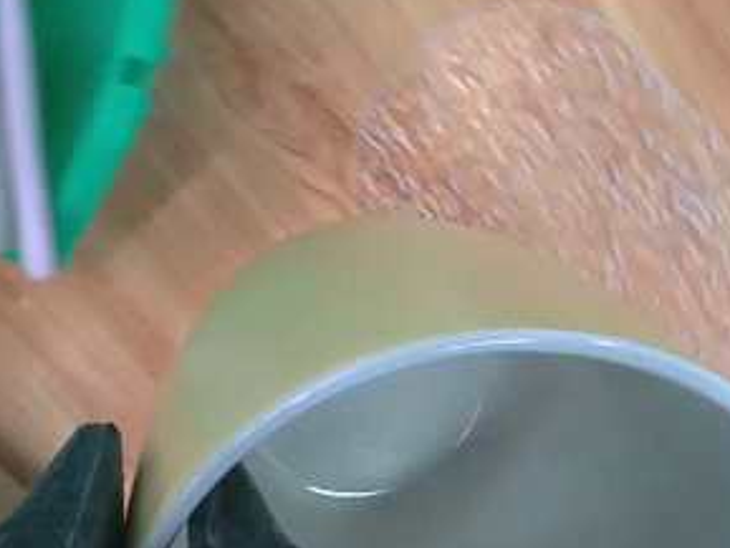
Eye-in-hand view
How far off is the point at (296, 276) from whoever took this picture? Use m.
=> about 0.148 m
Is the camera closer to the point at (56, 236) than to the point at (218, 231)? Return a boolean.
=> true
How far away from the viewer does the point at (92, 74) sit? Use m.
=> about 0.275 m
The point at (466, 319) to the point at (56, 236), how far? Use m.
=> about 0.199 m
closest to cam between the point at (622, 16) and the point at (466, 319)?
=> the point at (466, 319)
